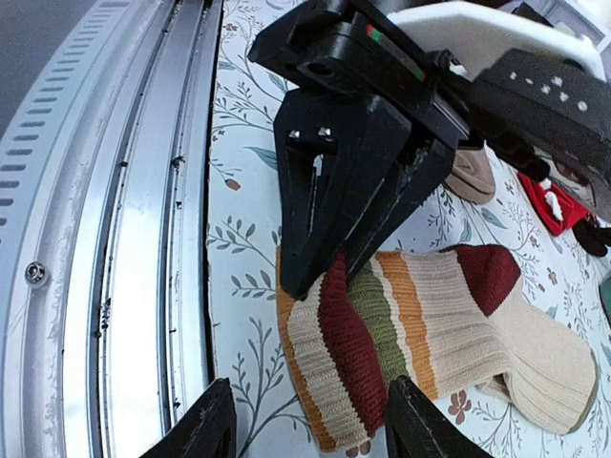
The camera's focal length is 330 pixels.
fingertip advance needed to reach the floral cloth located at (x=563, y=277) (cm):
13.0
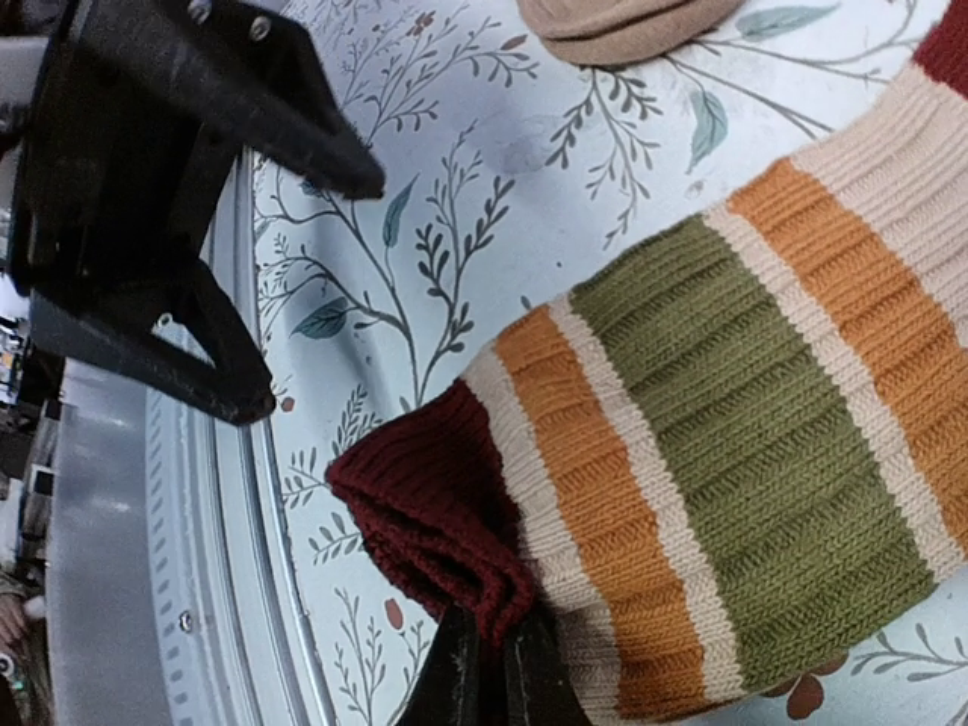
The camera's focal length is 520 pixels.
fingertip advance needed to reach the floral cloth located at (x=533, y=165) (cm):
8.7
